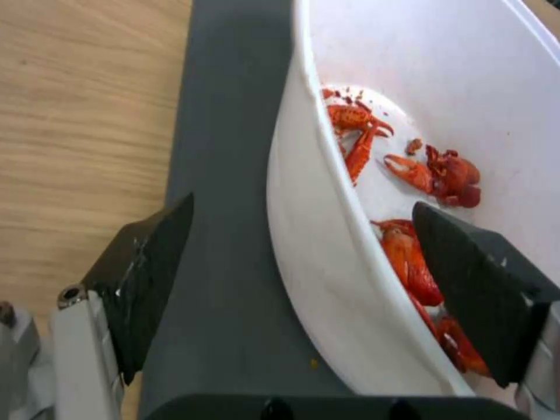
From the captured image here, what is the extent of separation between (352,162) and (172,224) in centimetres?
12.6

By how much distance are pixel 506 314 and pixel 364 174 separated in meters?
0.130

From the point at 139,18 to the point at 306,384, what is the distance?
0.226 metres

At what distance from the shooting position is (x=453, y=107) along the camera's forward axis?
0.228 m

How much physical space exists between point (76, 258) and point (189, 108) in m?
0.099

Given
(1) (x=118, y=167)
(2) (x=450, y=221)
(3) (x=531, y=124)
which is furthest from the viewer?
(3) (x=531, y=124)

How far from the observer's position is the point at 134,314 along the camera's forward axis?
8.3cm

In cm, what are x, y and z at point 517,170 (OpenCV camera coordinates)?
(17.7, -2.3, 20.9)

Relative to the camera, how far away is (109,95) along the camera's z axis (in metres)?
0.183

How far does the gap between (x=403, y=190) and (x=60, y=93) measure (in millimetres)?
233

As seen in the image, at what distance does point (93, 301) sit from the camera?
0.075 m

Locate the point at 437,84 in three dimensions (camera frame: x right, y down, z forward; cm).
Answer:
(12.7, -7.6, 22.6)

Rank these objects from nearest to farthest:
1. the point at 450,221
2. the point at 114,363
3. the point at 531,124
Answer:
the point at 114,363
the point at 450,221
the point at 531,124

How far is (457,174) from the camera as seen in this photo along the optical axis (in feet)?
0.698

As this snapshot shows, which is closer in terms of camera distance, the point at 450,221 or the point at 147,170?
the point at 450,221

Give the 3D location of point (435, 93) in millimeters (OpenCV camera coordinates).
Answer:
(126, -71, 229)

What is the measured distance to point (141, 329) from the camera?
0.287 ft

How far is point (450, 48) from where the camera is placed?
0.216 metres

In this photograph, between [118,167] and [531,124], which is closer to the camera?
[118,167]

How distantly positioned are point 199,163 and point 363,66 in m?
0.135

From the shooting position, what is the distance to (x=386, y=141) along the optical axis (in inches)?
8.79

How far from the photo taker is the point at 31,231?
14.4cm
